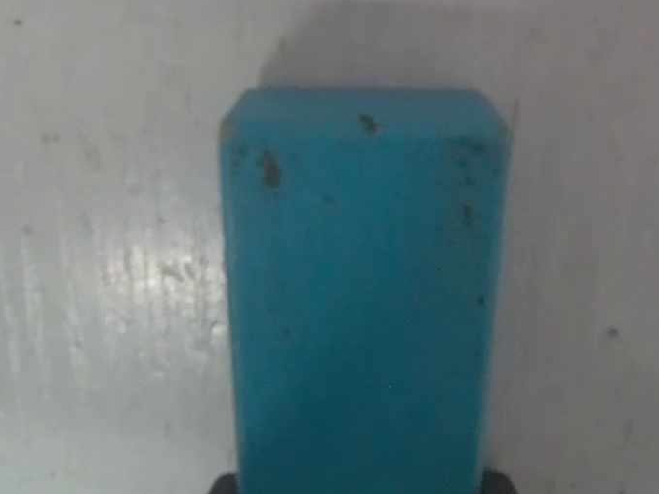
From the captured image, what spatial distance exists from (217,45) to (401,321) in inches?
1.37

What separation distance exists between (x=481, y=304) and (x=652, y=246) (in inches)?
1.07

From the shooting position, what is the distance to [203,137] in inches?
3.05

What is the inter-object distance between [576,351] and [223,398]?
0.05 metres

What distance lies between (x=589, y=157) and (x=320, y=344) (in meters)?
0.04

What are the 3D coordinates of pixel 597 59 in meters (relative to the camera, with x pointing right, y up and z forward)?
(0.030, 0.020, 0.073)

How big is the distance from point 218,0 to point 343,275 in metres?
0.03

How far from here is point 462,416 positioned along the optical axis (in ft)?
0.25

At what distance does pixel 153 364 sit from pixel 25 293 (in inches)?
0.76

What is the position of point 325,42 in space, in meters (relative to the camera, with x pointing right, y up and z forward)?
(0.000, 0.022, 0.072)

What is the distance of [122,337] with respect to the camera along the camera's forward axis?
0.297 feet

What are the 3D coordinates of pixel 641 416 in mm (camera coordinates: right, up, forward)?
(41, -20, 93)

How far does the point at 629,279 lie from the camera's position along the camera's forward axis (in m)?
0.08

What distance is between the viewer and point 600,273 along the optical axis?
8.4 cm

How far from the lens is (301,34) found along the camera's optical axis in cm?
7.2

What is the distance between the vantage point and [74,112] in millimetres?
77

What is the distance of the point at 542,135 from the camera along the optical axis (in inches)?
3.02

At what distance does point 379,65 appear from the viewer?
0.240 feet
